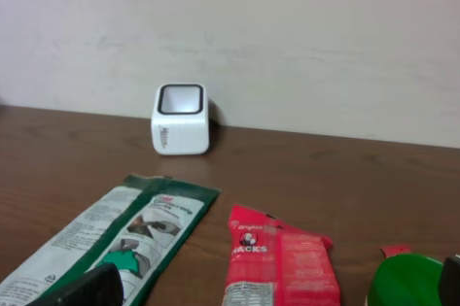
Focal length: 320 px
For the jaws to reach the packet at x=281, y=302, they need to travel 4 mm to the right, 122 mm down and 109 mm forward.
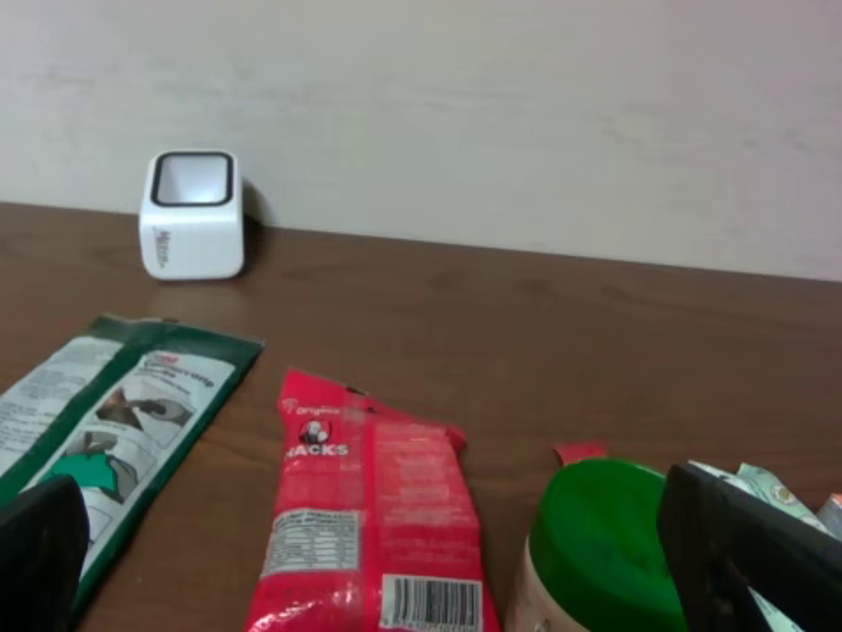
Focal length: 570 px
For the jaws to reach the packet at x=374, y=546, they need to travel 4 mm to the right, 121 mm down and 109 mm forward.
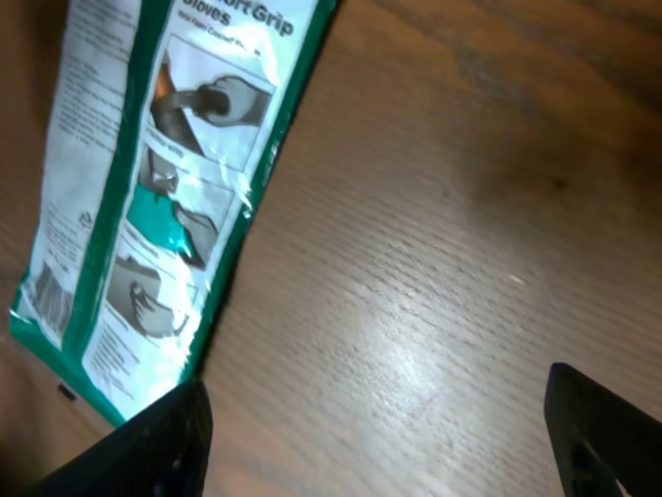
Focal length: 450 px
For the jaws to reach the packet, they need to travel 74 mm to the left, 61 mm up and 121 mm forward.
